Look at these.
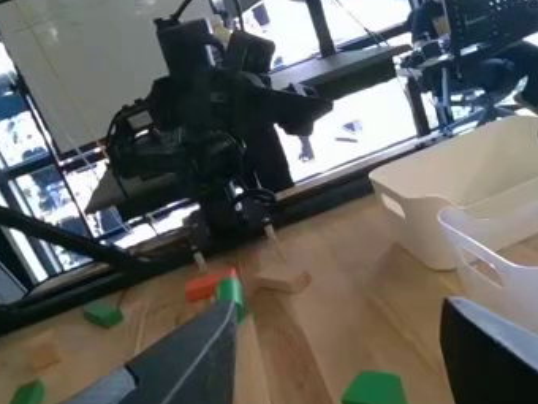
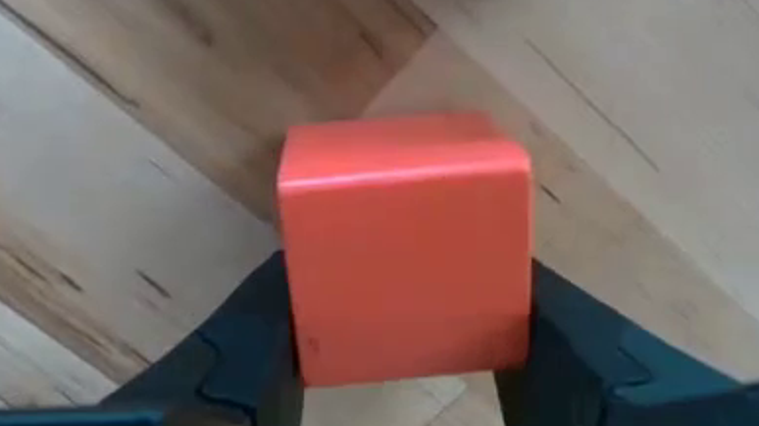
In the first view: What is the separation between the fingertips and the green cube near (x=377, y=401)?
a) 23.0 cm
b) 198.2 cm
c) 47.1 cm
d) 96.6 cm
a) 23.0 cm

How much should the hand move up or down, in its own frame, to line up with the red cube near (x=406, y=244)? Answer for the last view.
1.9 cm up.

